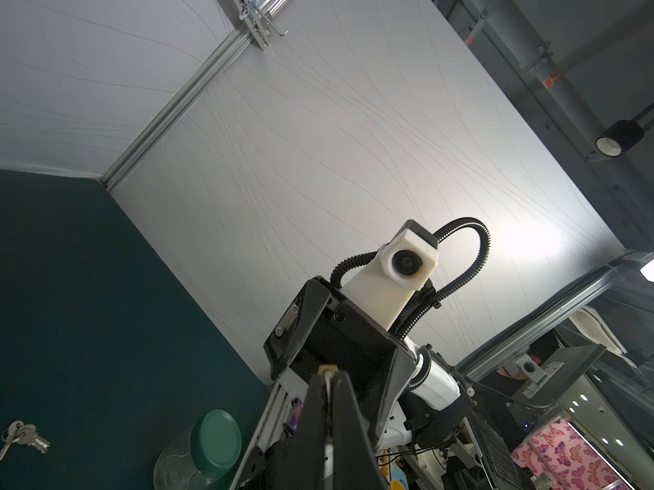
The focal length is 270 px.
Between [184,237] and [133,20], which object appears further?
[184,237]

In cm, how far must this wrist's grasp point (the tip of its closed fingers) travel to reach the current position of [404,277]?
13.5

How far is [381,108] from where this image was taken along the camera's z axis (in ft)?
2.306

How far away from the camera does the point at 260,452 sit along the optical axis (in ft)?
1.995

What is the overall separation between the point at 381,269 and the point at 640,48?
297.2cm

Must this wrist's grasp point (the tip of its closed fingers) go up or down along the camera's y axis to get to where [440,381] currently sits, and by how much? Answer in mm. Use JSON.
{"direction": "down", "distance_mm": 153}

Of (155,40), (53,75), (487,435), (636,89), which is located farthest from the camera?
(636,89)

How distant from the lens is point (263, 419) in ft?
2.242

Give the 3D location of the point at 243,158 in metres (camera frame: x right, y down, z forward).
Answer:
(-0.234, -0.226, 0.753)

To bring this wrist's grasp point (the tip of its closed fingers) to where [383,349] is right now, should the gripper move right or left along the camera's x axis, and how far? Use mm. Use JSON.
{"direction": "right", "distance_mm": 45}

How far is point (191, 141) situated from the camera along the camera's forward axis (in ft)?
2.497

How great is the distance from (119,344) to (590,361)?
904mm

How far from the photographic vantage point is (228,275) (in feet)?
2.618

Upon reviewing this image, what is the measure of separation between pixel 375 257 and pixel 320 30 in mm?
706

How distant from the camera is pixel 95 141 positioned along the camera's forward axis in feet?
2.159

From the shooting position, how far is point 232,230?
781 millimetres

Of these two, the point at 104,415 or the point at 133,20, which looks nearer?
the point at 104,415

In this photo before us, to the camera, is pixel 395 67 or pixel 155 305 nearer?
pixel 155 305

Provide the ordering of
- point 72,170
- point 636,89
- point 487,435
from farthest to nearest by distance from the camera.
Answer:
point 636,89, point 487,435, point 72,170

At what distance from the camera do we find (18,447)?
1.105 feet

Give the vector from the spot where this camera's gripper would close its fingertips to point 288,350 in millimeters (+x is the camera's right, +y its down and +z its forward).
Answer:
(-21, 11, 70)

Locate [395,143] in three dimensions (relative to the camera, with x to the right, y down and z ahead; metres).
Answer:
(0.176, -0.248, 0.710)

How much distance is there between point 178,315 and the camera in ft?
2.198

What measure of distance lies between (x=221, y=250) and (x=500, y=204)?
759 millimetres

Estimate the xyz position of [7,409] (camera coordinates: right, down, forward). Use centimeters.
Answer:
(-40.1, 19.3, 34.8)

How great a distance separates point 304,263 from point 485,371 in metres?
0.548

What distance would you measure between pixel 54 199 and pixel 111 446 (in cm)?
49.1
